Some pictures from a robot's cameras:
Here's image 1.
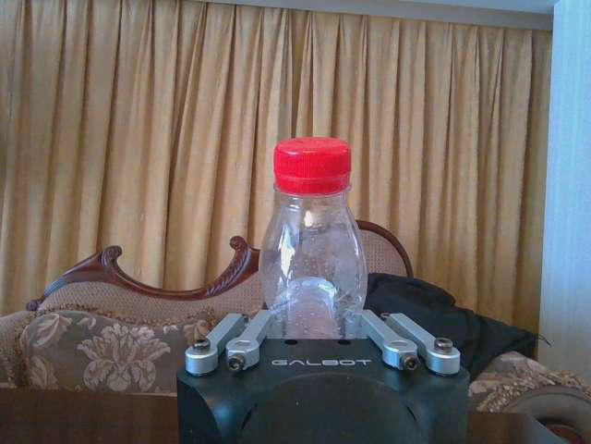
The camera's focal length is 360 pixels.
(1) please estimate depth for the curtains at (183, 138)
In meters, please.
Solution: ~2.15 metres
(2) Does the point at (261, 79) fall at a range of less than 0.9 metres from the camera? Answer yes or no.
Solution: No
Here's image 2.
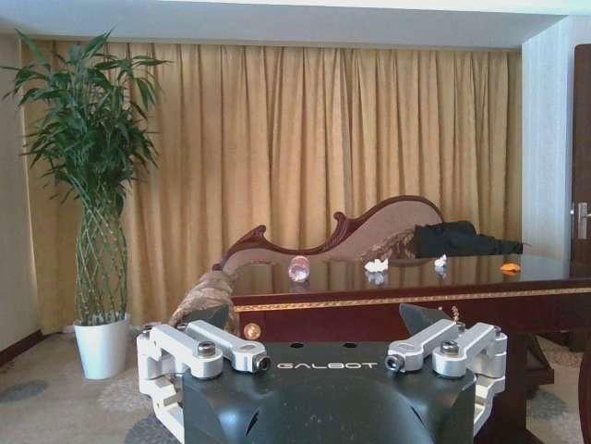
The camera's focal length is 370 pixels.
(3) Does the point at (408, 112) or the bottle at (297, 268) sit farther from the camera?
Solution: The point at (408, 112)
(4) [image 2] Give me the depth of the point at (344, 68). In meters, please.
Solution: ~3.09 metres
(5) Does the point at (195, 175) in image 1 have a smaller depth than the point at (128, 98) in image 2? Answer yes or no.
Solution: Yes
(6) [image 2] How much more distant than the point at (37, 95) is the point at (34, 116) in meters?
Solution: ~0.77 metres
